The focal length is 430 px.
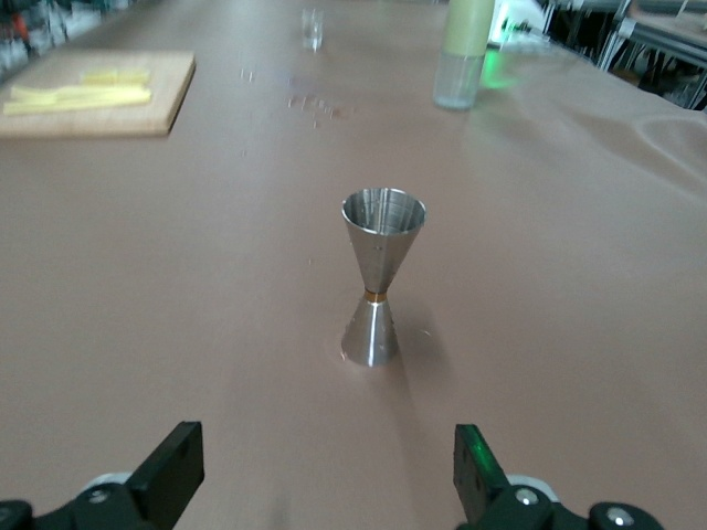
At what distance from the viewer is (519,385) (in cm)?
29.4

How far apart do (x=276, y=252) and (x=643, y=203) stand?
0.438m

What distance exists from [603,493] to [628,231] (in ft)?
1.029

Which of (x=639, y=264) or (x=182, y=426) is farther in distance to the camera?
(x=639, y=264)

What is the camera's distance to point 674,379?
308mm

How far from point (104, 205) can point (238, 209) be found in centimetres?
13.3

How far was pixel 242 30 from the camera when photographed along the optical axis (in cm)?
105.4

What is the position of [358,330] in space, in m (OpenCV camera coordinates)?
(0.001, 0.043, 0.304)

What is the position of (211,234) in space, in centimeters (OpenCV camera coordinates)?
(-13.8, -3.3, 40.4)

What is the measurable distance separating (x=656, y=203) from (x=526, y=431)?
1.298ft

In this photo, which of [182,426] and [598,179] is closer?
[182,426]

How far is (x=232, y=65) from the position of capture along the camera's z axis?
0.819 meters

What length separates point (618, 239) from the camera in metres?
0.445

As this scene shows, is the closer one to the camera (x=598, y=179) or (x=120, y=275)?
(x=120, y=275)

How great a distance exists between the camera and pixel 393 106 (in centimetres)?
70.7

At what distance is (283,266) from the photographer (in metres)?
0.375

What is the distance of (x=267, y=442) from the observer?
25.1 centimetres

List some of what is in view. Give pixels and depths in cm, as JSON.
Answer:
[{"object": "pale green bottle", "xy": [464, 50], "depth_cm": 65.4}, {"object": "steel hourglass-shaped jigger", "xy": [378, 277], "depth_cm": 25.2}, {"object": "wooden cutting board", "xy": [94, 115], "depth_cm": 55.8}]
